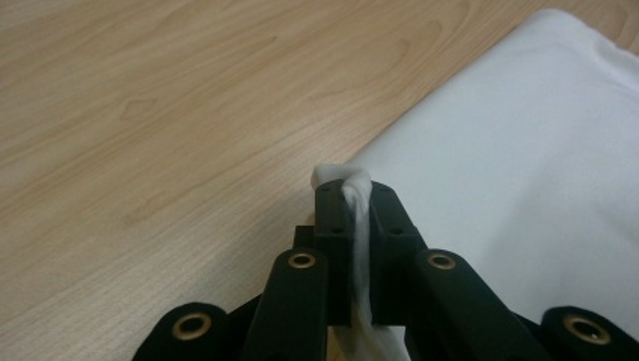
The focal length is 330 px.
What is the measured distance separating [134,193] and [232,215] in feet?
0.154

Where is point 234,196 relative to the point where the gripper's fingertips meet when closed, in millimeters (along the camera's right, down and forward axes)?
(-50, 0, 43)

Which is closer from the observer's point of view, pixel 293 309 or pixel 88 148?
pixel 293 309

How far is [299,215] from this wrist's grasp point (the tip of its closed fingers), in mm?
46

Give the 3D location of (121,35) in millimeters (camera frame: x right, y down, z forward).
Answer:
(-127, -93, 208)

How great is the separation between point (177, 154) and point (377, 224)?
0.122m

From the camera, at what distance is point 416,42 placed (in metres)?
0.240

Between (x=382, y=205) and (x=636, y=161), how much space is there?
0.197 metres

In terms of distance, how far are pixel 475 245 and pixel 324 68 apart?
0.456ft

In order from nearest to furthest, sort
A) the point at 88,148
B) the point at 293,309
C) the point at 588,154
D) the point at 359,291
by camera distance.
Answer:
1. the point at 293,309
2. the point at 359,291
3. the point at 88,148
4. the point at 588,154

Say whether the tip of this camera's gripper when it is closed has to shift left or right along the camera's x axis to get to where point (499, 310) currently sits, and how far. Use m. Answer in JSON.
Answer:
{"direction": "right", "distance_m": 0.021}

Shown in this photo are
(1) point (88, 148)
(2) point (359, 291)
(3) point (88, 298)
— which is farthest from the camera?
(1) point (88, 148)

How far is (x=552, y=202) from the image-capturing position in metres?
0.171

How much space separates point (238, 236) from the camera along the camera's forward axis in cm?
14.6

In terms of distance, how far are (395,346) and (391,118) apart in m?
0.141

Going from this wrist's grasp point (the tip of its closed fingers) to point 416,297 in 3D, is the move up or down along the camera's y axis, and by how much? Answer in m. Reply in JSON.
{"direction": "down", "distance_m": 0.017}

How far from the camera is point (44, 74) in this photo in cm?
18.3

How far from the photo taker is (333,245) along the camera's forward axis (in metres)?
0.077

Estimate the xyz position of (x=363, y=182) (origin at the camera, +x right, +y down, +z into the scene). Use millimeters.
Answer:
(14, 1, 106)

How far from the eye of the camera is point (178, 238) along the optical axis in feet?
0.467

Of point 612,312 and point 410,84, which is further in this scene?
point 410,84

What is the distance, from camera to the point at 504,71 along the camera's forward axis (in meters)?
0.223

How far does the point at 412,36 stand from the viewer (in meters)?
0.244

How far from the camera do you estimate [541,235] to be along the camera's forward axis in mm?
161

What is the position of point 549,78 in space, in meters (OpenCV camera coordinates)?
(0.158, -0.070, 0.224)

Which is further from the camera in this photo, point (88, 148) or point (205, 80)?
point (205, 80)

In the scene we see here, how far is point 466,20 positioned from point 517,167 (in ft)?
0.494
